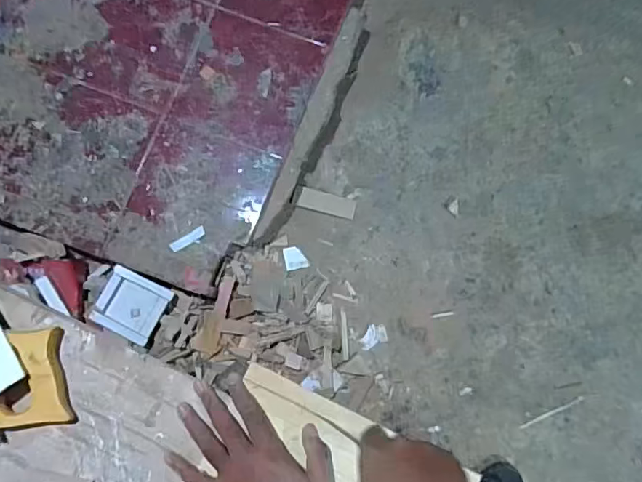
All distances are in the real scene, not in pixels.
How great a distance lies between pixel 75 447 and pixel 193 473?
0.123 m

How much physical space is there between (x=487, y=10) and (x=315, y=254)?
31.68 inches

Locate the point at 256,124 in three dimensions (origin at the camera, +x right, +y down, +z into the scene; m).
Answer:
(-0.151, -0.271, 1.151)

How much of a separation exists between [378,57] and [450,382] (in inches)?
33.49

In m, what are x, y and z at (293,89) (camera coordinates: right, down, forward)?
(-0.065, -0.358, 1.161)

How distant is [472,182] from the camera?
1.258m

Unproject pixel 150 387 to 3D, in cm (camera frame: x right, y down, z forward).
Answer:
(-17.7, 15.2, 51.2)

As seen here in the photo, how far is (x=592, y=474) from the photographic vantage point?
3.847ft

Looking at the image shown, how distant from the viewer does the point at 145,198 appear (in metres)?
1.126

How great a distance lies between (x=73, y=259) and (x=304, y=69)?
0.698m

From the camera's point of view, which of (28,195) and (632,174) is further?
(632,174)

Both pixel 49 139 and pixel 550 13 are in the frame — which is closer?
pixel 49 139

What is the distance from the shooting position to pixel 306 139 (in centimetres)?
117.8

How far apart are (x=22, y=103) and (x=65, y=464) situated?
94.9 centimetres

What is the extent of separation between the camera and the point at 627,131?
1278mm

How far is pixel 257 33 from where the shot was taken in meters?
1.177

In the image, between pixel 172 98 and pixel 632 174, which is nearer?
pixel 172 98

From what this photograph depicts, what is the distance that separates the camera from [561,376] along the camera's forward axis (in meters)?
1.210

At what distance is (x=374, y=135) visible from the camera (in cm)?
128.2

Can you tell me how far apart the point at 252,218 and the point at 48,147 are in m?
0.500

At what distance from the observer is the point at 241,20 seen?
1.182m
